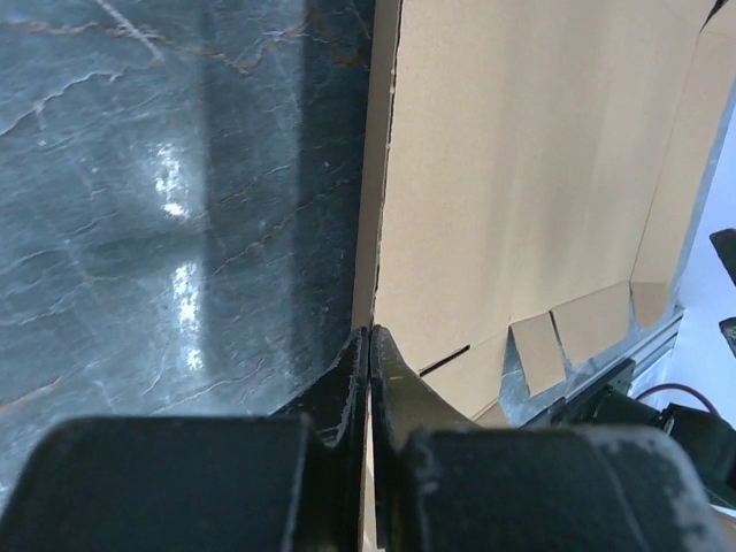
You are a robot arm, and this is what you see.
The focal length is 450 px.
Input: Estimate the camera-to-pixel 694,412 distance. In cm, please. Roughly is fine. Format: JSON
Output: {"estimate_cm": 46}
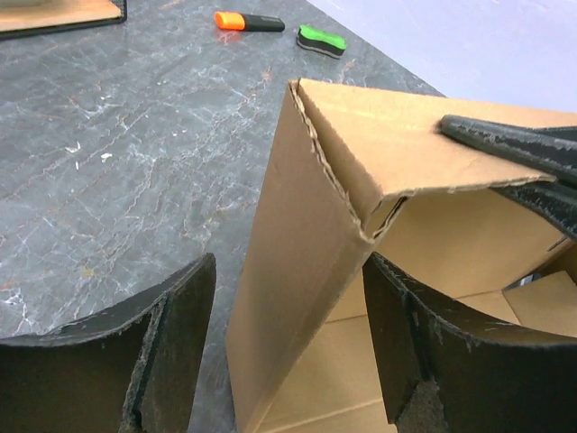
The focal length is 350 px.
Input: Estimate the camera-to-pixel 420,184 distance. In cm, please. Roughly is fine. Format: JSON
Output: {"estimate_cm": 7}
